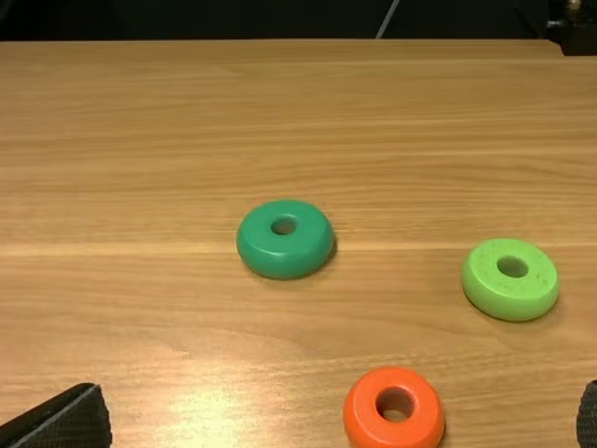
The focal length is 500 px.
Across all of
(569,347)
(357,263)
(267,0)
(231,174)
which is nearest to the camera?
(569,347)

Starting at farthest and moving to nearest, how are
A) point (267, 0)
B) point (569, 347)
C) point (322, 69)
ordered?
point (267, 0), point (322, 69), point (569, 347)

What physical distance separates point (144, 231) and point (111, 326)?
77 millimetres

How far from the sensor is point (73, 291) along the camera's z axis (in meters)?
0.296

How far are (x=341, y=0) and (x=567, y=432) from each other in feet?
1.714

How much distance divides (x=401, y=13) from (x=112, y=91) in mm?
341

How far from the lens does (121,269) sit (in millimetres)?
307

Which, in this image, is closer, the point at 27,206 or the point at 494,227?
the point at 494,227

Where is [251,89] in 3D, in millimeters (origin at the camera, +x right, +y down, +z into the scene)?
(-44, -128, 485)

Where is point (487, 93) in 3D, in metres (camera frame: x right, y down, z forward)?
(0.180, -0.124, 0.464)

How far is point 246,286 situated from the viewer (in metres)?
0.291

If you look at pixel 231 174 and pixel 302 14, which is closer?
pixel 231 174

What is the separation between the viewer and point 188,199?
0.358 metres

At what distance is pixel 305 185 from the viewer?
0.364m

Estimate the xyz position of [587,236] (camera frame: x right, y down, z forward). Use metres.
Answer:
(0.187, 0.008, 0.308)

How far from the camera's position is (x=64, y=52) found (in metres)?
0.575

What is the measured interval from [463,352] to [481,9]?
49.8cm

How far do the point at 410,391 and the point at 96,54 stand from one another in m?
0.513

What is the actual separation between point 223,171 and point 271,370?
18.0 centimetres

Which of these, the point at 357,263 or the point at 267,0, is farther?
the point at 267,0

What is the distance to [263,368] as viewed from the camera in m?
0.248

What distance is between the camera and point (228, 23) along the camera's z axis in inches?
23.94

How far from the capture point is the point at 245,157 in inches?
15.59
